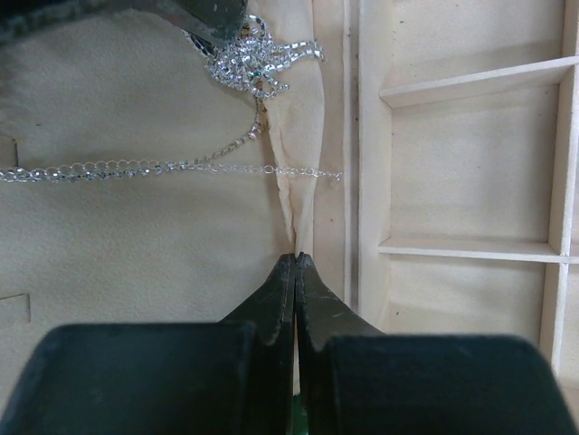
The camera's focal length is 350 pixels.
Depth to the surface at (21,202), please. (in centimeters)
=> 9.9
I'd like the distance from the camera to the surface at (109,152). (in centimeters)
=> 11.3
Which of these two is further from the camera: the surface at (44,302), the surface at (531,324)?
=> surface at (531,324)
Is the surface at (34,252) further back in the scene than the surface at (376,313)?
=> No.
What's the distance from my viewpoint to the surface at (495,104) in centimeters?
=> 17.3
